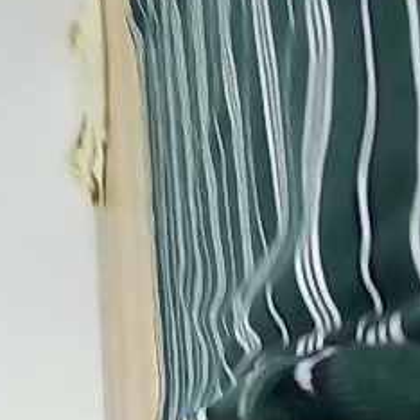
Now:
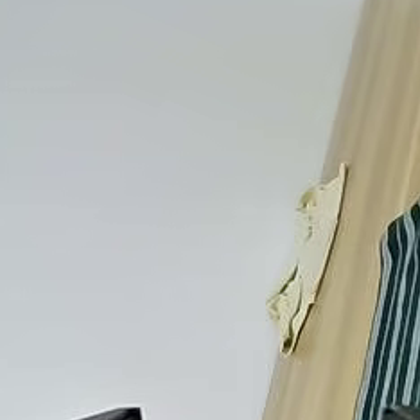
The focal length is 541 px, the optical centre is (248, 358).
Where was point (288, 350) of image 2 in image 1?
[97, 204]
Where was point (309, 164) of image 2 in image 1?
out of view
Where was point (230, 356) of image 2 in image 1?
[45, 223]
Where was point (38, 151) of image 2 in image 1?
out of view
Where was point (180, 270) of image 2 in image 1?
out of view
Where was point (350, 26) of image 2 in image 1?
out of view
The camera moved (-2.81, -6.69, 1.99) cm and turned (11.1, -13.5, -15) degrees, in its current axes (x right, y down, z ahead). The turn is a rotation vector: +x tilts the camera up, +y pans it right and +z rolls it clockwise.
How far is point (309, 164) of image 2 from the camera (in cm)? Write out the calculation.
Same point in image 1: out of view, so can't triangulate
Depth by eye ≈ 77.4 cm
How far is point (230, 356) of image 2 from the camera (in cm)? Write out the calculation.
Same point in image 1: (45, 223)
Lens distortion: small
Without the rotation = (45, 223) rotated by (-11.1, 13.5, 15) degrees = (209, 306)
Disparity in y = 306 − 356 = -50 px
Pixels from centre = 306 − 358 = -52 px
Depth = (focal length × move down − pixels from centre × move ahead) / disparity = (541 × (-6.69) − (-52) × 1.99) / (-50) = (-3619.29 − (-103.48)) / (-50) = -3515.81 / (-50) = 70.3 cm
